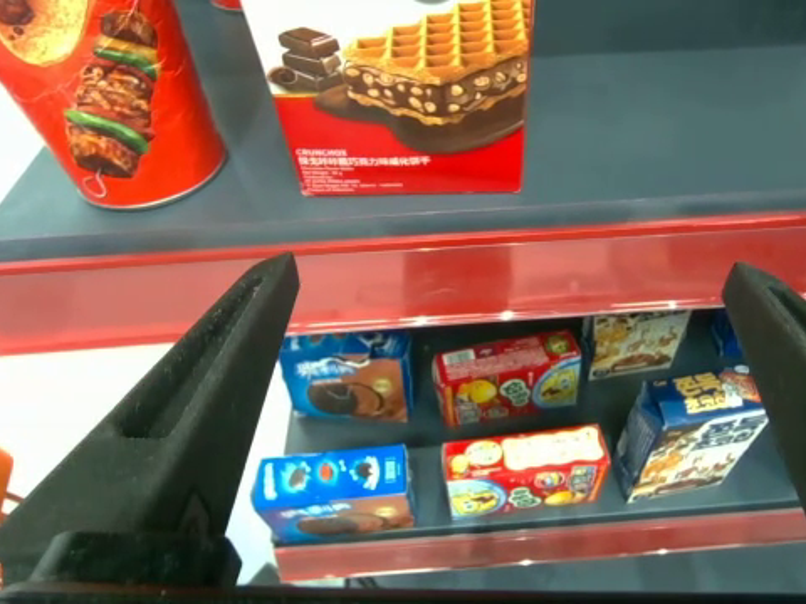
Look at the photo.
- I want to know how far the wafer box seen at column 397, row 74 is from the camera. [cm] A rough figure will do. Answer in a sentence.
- In this image, the depth of the wafer box seen at column 397, row 74 is roughly 19 centimeters.
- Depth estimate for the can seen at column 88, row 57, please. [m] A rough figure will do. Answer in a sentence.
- Seen from the camera, the can seen at column 88, row 57 lies at a depth of 0.19 meters.
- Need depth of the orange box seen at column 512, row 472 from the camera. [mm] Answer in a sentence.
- In this image, the depth of the orange box seen at column 512, row 472 is roughly 463 millimeters.
